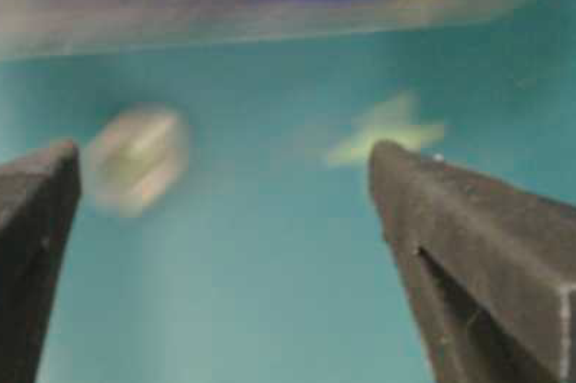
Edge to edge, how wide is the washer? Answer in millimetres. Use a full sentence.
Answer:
The washer is roughly 31 mm across.
